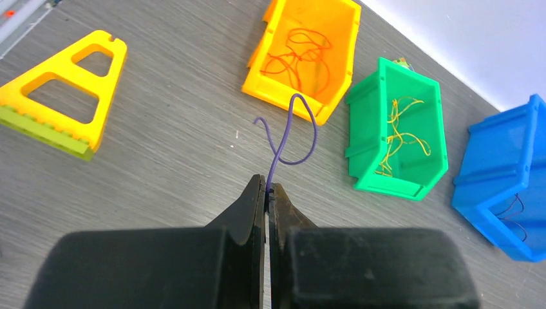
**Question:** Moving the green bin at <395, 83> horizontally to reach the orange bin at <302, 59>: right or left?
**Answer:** left

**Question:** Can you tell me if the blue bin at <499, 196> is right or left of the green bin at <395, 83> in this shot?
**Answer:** right

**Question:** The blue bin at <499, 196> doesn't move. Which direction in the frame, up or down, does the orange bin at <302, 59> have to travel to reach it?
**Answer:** down

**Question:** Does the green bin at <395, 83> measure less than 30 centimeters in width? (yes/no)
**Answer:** yes

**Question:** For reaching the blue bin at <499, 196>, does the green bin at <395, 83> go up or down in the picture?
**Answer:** down

